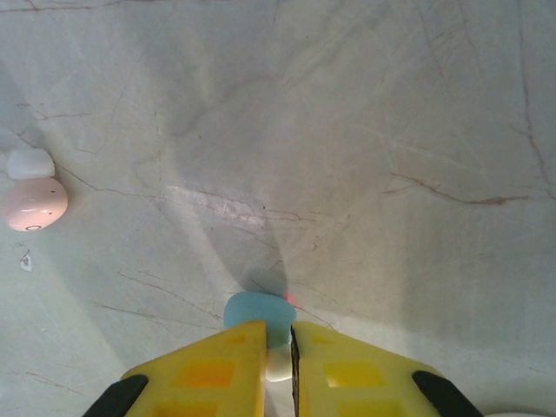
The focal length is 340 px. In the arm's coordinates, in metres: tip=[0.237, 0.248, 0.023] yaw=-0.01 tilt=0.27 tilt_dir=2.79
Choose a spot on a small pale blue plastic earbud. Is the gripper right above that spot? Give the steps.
Small pale blue plastic earbud: at (259, 313)
Where the gripper would land: (284, 323)
Offset right in the picture ≈ -0.008 m
Offset up in the picture ≈ 0.000 m
Picture right, in the arm's axes = (cos(yaw), sin(yaw)) = (cos(-0.01), sin(-0.01)) = (1.000, -0.010)
Picture up, in the arm's axes = (-sin(yaw), cos(yaw)) = (0.010, 1.000)
Move = offset right × picture right + offset up × picture up = -0.008 × (1.000, -0.010) + 0.000 × (0.010, 1.000) = (-0.008, 0.000) m
Goal = tip + move = (0.237, 0.248) + (-0.008, 0.000) = (0.229, 0.248) m
Distance to move = √((-0.008)² + 0.000²) = 0.008 m
Lined up (within 0.02 m)? 0.008 < 0.02, so yes
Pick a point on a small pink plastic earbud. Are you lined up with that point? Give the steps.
Small pink plastic earbud: at (33, 201)
Where the gripper would land: (284, 323)
Offset right in the picture ≈ -0.077 m
Offset up in the picture ≈ 0.032 m
Picture right, in the arm's axes = (cos(yaw), sin(yaw)) = (cos(-0.01), sin(-0.01)) = (1.000, -0.010)
Picture up, in the arm's axes = (-sin(yaw), cos(yaw)) = (0.010, 1.000)
Move = offset right × picture right + offset up × picture up = -0.077 × (1.000, -0.010) + 0.032 × (0.010, 1.000) = (-0.077, 0.033) m
Goal = tip + move = (0.237, 0.248) + (-0.077, 0.033) = (0.160, 0.281) m
Distance to move = √((-0.077)² + 0.033²) = 0.084 m
Lined up (within 0.02 m)? 0.084 ≥ 0.02, so no
